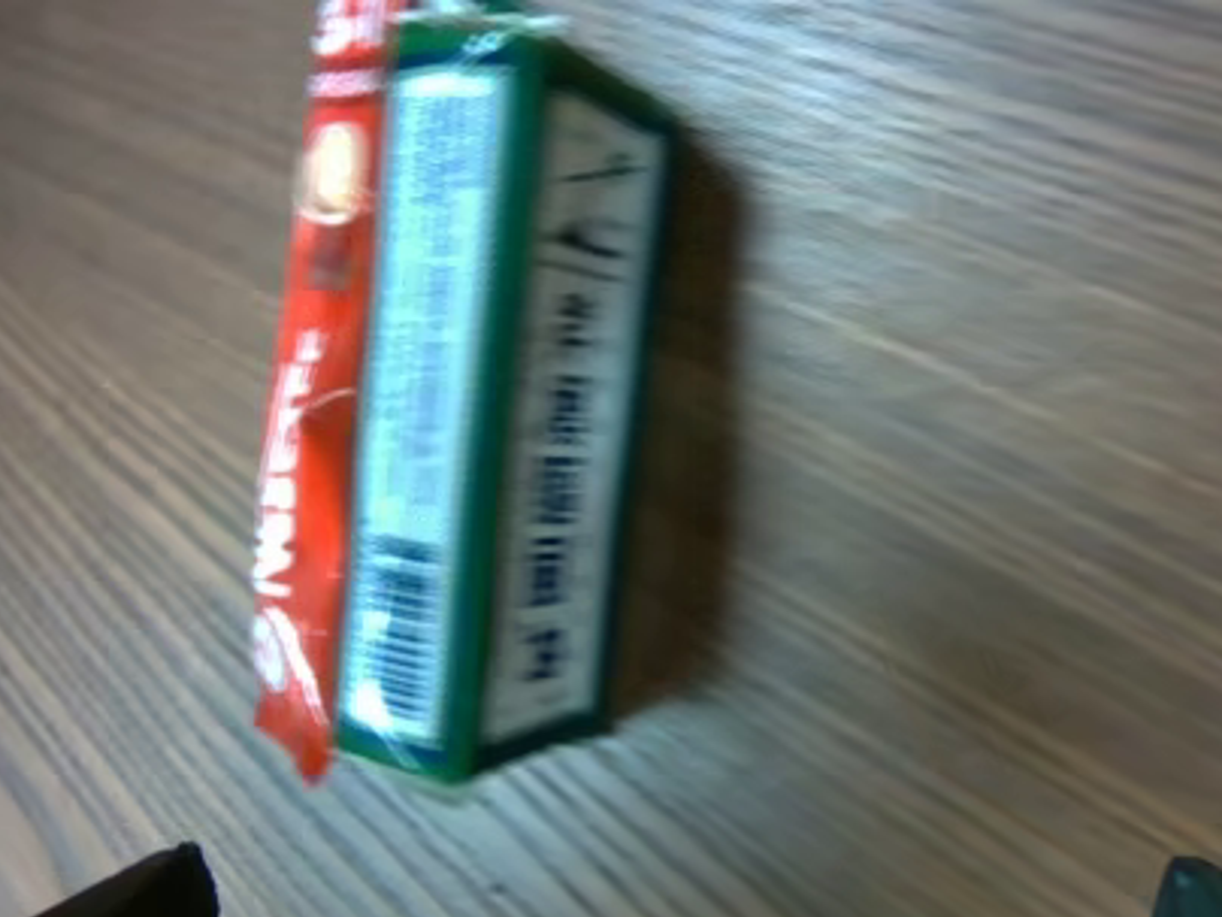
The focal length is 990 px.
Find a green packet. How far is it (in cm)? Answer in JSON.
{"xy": [530, 140], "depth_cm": 11.5}
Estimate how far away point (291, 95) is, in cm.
18.0
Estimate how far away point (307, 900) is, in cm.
19.4
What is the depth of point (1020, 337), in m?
0.117
